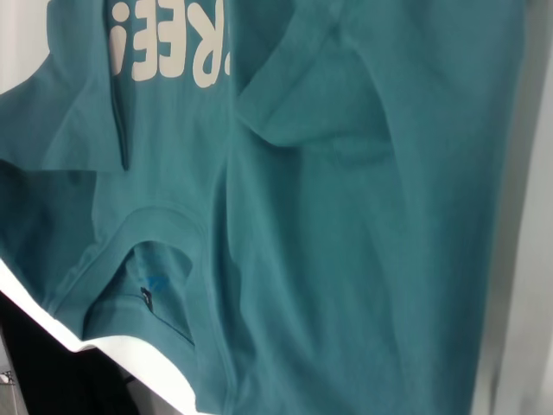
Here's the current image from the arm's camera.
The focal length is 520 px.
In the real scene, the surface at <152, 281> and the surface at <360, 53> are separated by 22.6 centimetres, point to point.
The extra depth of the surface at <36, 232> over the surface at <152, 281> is 11.5 centimetres.
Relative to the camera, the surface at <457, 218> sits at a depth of 19.9 centimetres.
